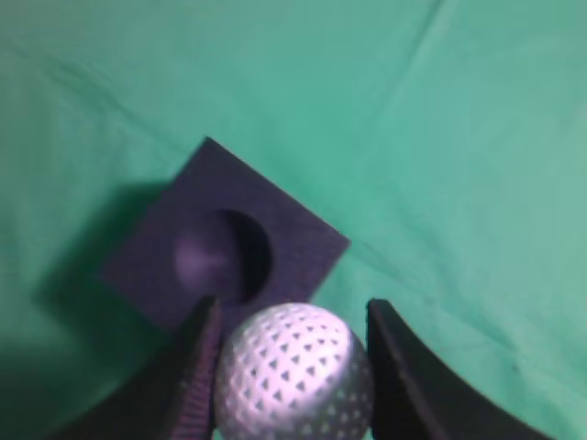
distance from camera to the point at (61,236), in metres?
0.288
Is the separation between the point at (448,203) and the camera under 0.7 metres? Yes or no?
yes
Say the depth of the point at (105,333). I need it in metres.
0.276
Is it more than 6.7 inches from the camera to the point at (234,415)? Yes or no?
no
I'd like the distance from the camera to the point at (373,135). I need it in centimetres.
29.7
